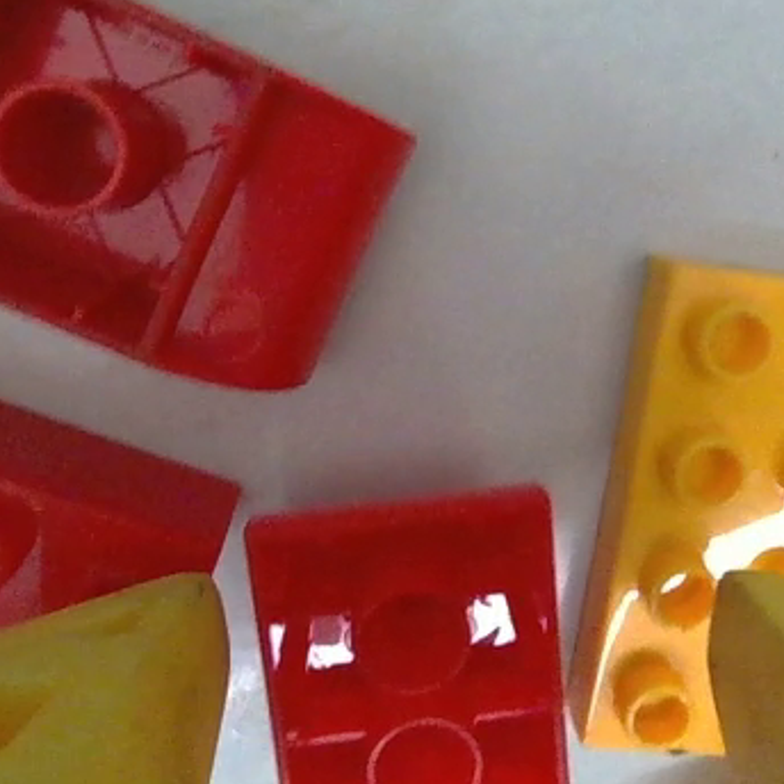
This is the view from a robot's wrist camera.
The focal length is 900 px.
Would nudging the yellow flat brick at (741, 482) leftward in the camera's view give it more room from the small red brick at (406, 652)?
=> no
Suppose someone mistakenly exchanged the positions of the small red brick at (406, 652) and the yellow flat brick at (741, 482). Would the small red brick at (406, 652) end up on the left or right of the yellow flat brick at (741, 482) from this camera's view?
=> right
